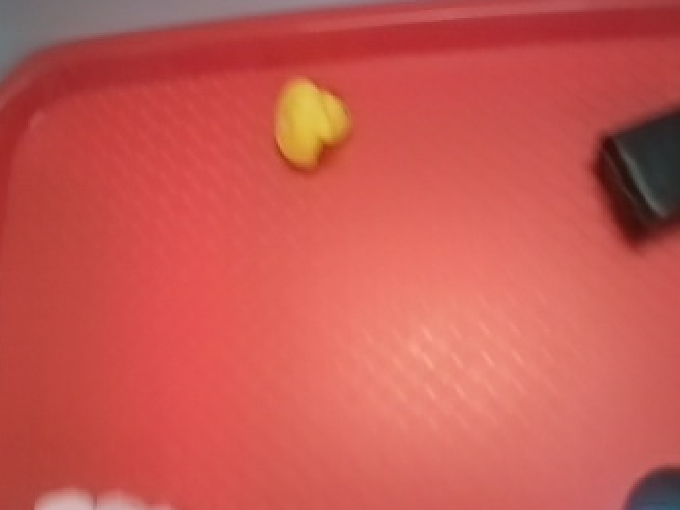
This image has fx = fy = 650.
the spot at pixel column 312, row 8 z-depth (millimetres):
305
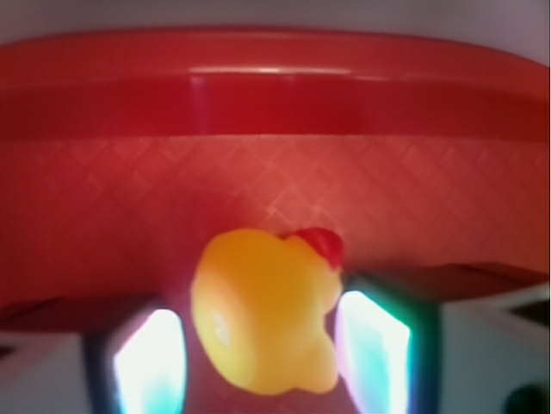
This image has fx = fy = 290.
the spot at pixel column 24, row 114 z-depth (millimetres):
61
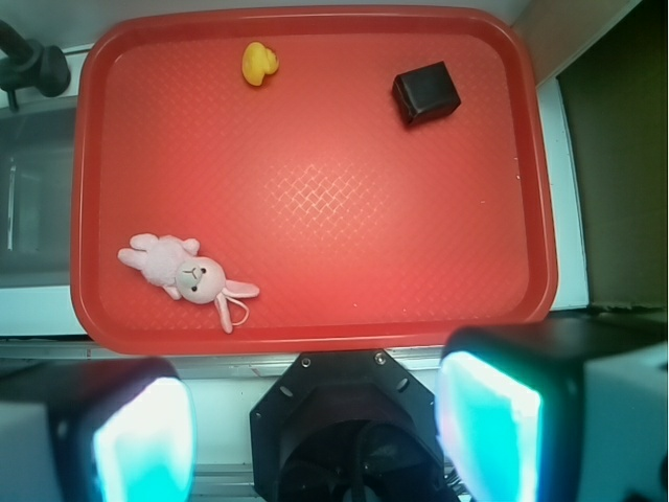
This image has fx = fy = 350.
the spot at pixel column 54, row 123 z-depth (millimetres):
306
